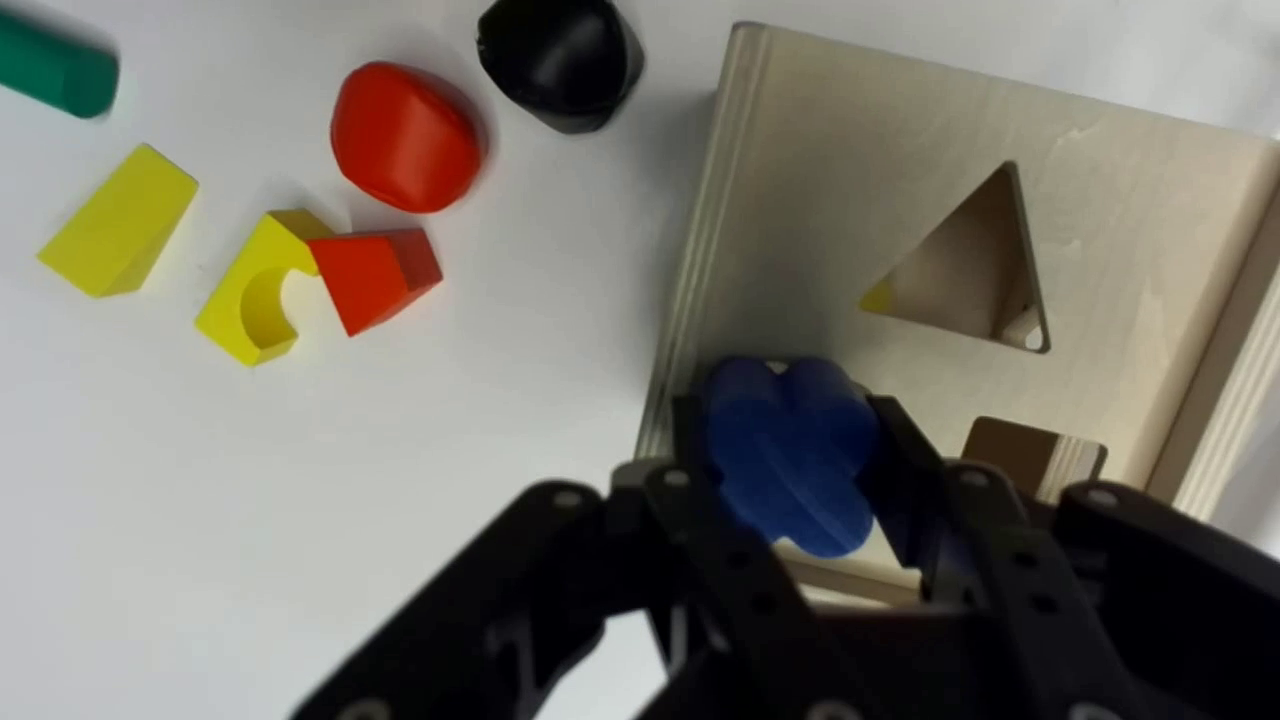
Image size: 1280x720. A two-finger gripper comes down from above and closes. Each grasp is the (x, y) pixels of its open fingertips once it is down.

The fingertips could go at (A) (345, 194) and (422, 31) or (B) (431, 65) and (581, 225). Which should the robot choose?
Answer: A

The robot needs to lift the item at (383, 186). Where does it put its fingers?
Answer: [[363, 208], [476, 69]]

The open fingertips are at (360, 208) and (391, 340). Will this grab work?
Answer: Yes

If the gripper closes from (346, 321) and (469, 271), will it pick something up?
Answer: Yes

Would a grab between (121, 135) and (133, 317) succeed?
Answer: No

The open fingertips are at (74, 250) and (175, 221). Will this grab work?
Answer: No

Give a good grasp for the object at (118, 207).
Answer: [[78, 188], [180, 263]]

